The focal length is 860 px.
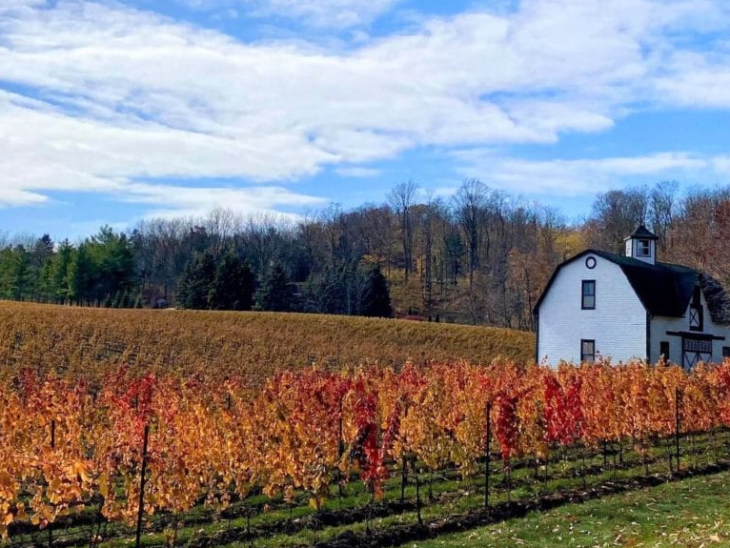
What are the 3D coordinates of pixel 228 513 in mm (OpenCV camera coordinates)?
(-2120, 3725, 14068)

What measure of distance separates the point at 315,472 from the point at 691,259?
51.2 meters

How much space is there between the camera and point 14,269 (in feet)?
261

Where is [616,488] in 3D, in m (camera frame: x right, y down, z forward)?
(4.63, 3.92, 15.99)

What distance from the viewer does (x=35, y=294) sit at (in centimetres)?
8085

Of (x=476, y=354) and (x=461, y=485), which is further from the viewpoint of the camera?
(x=476, y=354)

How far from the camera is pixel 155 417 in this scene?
1628 cm

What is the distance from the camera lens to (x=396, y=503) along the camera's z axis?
14.7m

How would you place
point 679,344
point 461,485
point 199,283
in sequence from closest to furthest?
point 461,485 → point 679,344 → point 199,283

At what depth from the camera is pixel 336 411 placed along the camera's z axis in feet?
52.6

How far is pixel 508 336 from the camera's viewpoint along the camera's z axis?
55518mm

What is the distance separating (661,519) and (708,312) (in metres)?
29.7

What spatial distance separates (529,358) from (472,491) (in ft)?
119

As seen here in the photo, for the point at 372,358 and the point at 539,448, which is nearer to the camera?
the point at 539,448

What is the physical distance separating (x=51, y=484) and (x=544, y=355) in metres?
32.1

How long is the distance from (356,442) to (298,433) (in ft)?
12.6

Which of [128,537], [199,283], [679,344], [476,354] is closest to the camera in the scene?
[128,537]

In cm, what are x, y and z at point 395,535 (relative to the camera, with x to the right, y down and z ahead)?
(45, 370, 1266)

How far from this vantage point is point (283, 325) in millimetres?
51242

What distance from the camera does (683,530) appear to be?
1207cm

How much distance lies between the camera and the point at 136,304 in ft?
249

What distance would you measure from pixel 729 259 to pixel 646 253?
13.1ft

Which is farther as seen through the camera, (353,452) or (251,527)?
(353,452)
